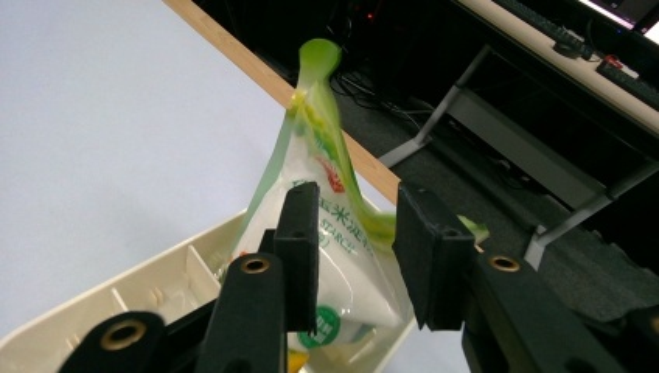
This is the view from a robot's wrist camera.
**Question:** Which would the camera see as farther away: the tray located at [146, 300] or the surface at [258, 75]?
**Answer:** The surface at [258, 75].

**Question:** Which of the surface at [509, 123] and the surface at [213, 238] is at the front, depth-wise?
**Answer:** The surface at [213, 238].

**Question:** Guess how far the surface at [550, 235] is from the lens.
**Answer:** 152.8 cm.

**Question:** i need the depth for the surface at [224, 187]
**Answer:** 33.7 cm.

**Question:** How far away does the surface at [477, 193] sit from the point where this was shot?
**Answer:** 170.0 cm.

**Question:** What's the 3D distance the tray located at [146, 300] to the surface at [224, 187]?
**Answer:** 13.2 cm.

**Question:** Where along the depth axis is the surface at [355, 163], counting from the camera?
**Answer:** 46.0 cm.

